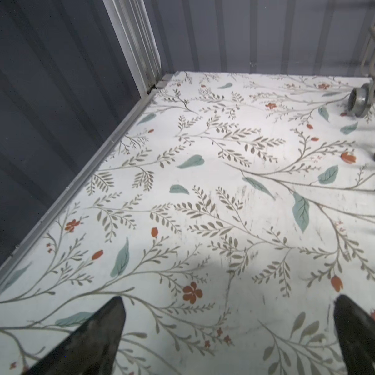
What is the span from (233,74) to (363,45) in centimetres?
20.9

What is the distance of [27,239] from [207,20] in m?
0.40

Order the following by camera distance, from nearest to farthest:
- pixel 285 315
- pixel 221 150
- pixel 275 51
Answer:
1. pixel 285 315
2. pixel 221 150
3. pixel 275 51

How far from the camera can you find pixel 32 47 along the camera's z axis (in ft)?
0.93

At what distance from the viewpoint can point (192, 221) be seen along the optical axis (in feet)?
0.66

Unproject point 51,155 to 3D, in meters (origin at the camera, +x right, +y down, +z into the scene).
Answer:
(-0.174, -0.040, 0.320)

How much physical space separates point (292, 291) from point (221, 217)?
3.24 inches

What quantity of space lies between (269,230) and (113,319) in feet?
0.43

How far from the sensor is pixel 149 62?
435mm

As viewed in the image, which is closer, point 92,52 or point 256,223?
point 256,223

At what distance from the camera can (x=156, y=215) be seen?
8.43 inches

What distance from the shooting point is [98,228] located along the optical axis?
0.728 feet

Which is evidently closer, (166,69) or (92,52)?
(92,52)

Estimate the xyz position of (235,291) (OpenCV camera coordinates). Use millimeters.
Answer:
(37, 73, 153)

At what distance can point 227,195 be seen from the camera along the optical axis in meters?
0.21

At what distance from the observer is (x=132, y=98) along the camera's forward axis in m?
0.45

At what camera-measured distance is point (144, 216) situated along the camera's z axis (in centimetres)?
21.7

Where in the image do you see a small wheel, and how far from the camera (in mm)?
(359, 104), 207 mm
